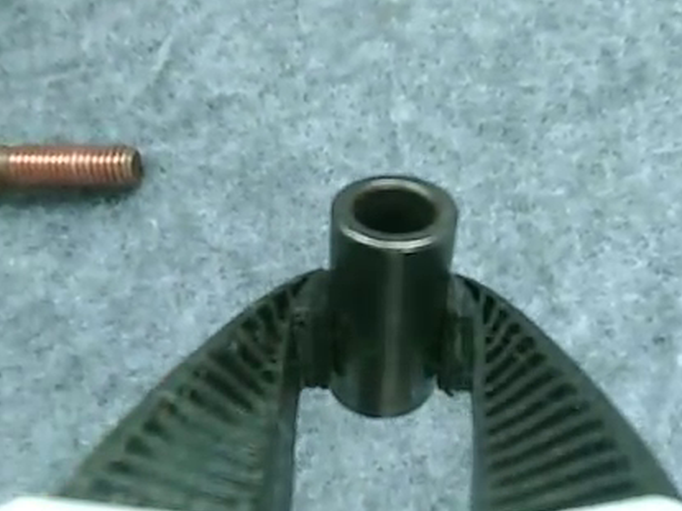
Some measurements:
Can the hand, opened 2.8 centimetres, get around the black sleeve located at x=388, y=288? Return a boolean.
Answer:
True
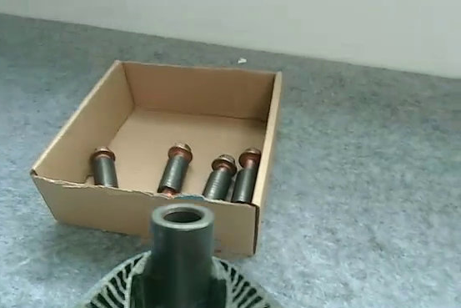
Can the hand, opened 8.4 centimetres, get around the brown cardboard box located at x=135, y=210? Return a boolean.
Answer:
False
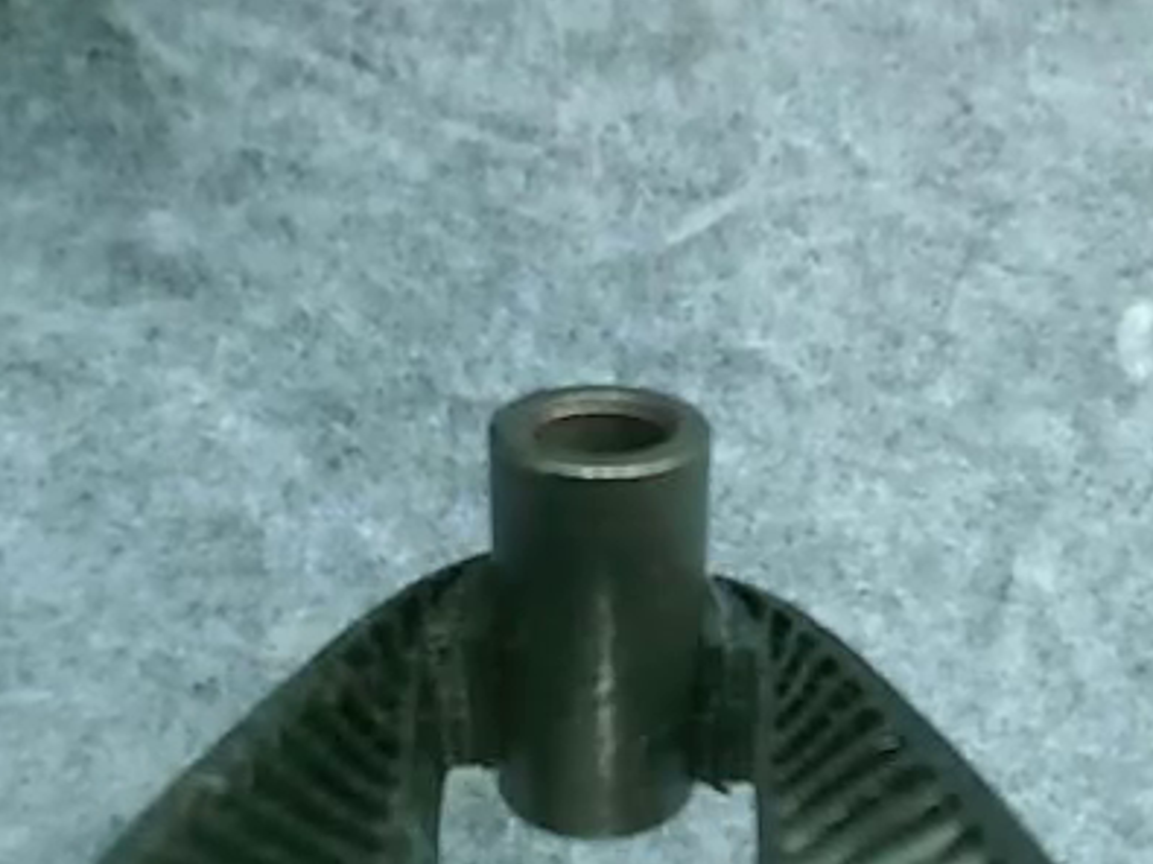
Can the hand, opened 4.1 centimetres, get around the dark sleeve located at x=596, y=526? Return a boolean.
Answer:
True
